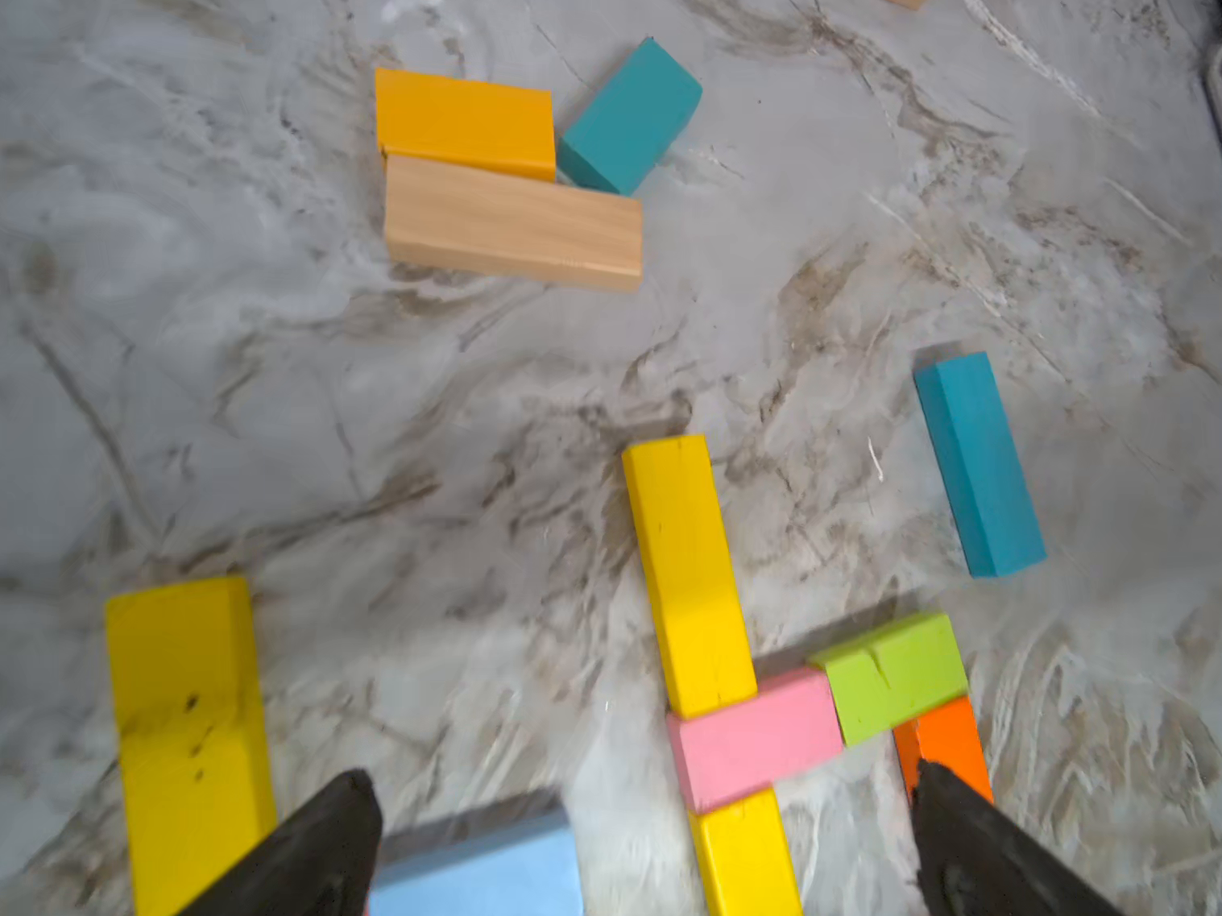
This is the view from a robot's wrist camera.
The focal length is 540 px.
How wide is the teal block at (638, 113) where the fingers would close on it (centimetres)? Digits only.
3.1
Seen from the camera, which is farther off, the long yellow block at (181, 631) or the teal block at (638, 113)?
teal block
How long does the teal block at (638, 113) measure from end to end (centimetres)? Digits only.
6.3
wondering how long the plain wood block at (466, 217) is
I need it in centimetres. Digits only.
8.7
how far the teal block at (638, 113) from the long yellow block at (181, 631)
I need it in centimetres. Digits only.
22.0
